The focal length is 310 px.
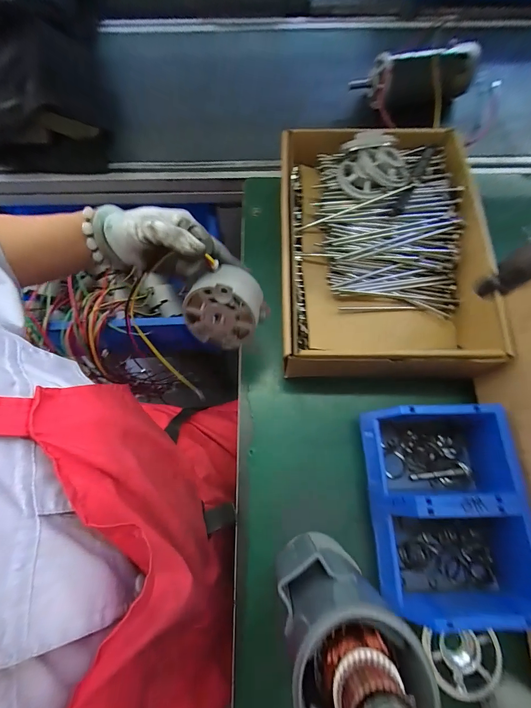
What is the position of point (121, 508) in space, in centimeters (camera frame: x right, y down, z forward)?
(-9.9, 10.6, 21.4)

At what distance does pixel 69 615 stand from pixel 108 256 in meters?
0.320

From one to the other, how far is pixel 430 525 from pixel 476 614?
0.301 feet

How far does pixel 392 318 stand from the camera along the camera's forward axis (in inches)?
17.19

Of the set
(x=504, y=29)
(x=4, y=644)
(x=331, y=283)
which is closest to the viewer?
(x=4, y=644)

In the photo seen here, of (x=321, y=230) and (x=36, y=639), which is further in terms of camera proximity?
(x=321, y=230)

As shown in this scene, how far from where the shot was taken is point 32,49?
574 millimetres

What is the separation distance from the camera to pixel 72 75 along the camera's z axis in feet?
2.146

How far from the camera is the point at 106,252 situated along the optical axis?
1.128 feet

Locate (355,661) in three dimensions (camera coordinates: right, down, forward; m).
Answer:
(0.052, 0.176, 0.178)

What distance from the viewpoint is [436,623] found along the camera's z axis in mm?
296

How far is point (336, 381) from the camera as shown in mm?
441

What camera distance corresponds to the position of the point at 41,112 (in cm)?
54.7

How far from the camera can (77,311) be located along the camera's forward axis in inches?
22.75

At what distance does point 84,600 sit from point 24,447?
0.094 meters

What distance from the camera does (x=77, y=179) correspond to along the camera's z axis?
58.7cm

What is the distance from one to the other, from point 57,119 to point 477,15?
1071 mm

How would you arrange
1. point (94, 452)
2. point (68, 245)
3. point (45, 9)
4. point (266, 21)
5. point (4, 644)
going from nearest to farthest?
point (4, 644)
point (94, 452)
point (68, 245)
point (45, 9)
point (266, 21)

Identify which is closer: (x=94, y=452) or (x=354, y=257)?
(x=94, y=452)

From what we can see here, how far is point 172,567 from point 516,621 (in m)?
0.327

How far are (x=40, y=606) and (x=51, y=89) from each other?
746mm

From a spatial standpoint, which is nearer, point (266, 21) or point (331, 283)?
point (331, 283)

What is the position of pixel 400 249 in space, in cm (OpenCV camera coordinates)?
(19.0, -14.9, 44.0)
